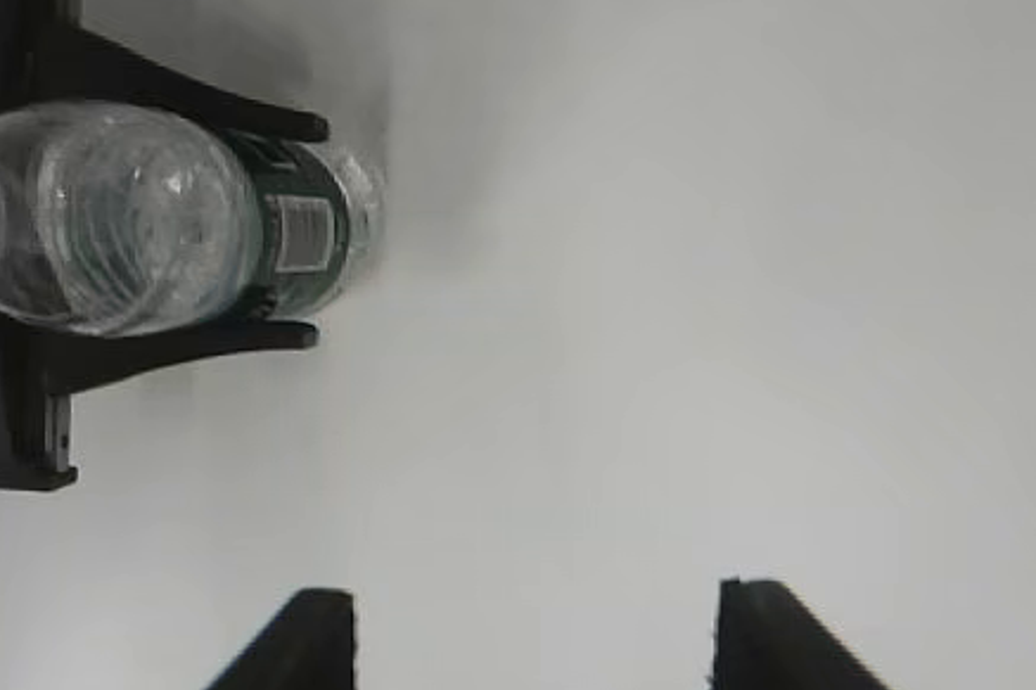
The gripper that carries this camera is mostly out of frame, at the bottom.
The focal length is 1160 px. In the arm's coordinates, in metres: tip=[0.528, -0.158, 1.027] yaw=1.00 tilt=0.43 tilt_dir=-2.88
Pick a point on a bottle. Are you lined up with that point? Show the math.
Bottle: at (164, 212)
Where the gripper would land: (782, 397)
Error right in the image ~ -0.139 m
Error up in the image ~ 0.053 m
Image right, in the arm's axes = (cos(yaw), sin(yaw)) = (cos(1.00), sin(1.00)) = (0.540, 0.841)
Image up, in the arm's axes = (-sin(yaw), cos(yaw)) = (-0.841, 0.540)
Move = error right * image right + error up * image up = -0.139 * (0.540, 0.841) + 0.053 * (-0.841, 0.540) = (-0.120, -0.088) m
Target = tip + move = (0.528, -0.158) + (-0.120, -0.088) = (0.408, -0.246) m
Length of the move = sqrt((-0.120)**2 + (-0.088)**2) = 0.149 m
Lined up (within 0.02 m)? 0.149 >= 0.02, so no
